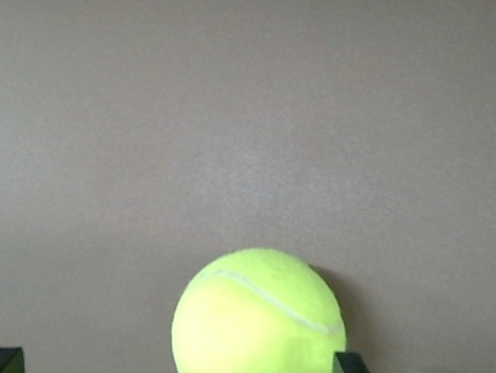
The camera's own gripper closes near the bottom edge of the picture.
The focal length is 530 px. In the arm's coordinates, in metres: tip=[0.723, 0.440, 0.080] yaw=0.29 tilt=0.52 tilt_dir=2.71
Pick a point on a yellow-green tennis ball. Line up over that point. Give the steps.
Yellow-green tennis ball: pixel (258, 323)
Going straight down, the gripper lands at: (213, 355)
Error right in the image ~ 0.017 m
Error up in the image ~ 0.011 m
Image right, in the arm's axes = (cos(yaw), sin(yaw)) = (cos(0.29), sin(0.29)) = (0.958, 0.286)
Image up, in the arm's axes = (-sin(yaw), cos(yaw)) = (-0.286, 0.958)
Move = error right * image right + error up * image up = 0.017 * (0.958, 0.286) + 0.011 * (-0.286, 0.958) = (0.013, 0.015) m
New position = tip + move = (0.723, 0.440) + (0.013, 0.015) = (0.736, 0.455) m
Distance to move = sqrt(0.013**2 + 0.015**2) = 0.01985 m
Lined up to begin with (within 0.02 m)? 0.01985 < 0.02, so yes
